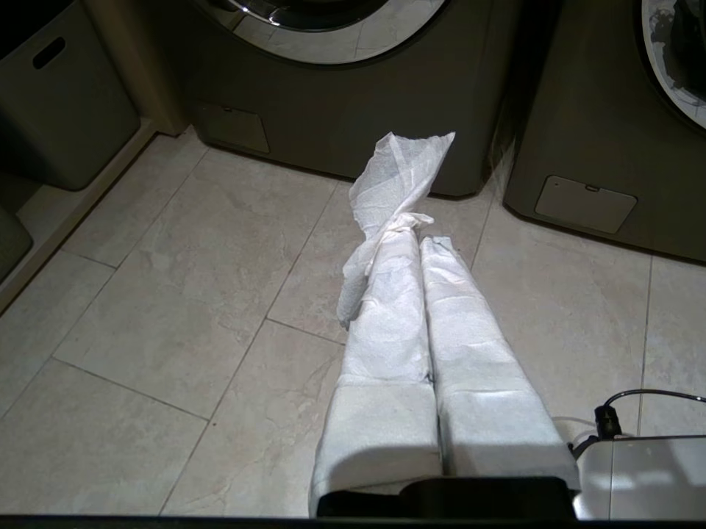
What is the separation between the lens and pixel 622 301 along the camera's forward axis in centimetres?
92.1

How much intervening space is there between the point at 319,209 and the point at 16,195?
0.675 m

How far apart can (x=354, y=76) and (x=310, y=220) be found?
0.333 meters

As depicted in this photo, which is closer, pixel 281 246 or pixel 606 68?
pixel 606 68

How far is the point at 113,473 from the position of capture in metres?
0.831

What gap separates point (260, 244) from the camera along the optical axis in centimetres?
105.6

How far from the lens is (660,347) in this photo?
0.867m

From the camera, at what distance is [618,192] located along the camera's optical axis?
0.868 meters

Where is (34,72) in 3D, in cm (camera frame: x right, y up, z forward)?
(-57.0, 34.5, 89.2)

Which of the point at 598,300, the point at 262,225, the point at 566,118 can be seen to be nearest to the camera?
the point at 566,118

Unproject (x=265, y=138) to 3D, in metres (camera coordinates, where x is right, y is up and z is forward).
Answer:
(-0.196, 0.284, 1.101)

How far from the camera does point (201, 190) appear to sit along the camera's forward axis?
1.146m

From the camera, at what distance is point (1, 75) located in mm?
841

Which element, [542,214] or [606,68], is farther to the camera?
[542,214]

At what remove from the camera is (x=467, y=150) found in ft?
3.094

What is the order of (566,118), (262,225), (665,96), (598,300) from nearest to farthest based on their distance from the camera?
1. (665,96)
2. (566,118)
3. (598,300)
4. (262,225)

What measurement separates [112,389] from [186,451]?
0.640 ft

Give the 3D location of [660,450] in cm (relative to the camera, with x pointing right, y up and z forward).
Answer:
(35.4, -21.5, 53.1)

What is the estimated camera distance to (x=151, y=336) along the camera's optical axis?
0.959 metres

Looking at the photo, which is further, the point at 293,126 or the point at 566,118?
the point at 293,126

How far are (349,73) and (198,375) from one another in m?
0.621

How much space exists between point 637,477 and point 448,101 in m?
0.645

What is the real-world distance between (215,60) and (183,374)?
2.008 feet
